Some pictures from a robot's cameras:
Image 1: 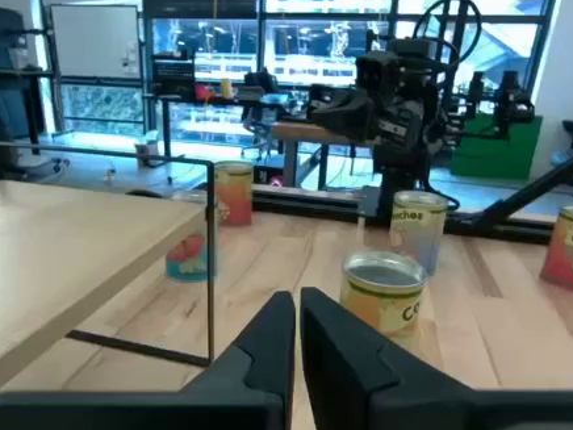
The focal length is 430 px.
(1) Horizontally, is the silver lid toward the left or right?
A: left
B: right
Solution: B
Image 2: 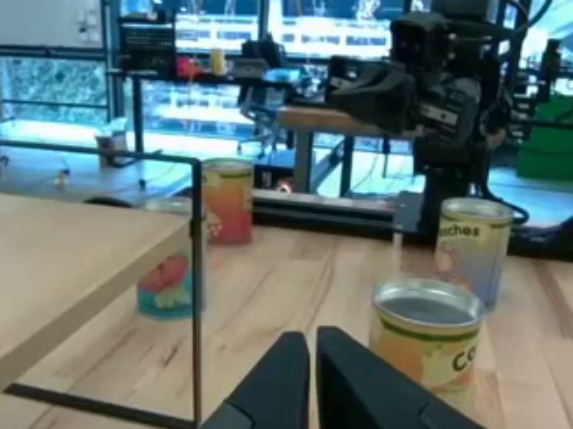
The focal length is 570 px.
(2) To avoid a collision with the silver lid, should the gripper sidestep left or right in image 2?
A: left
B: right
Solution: A
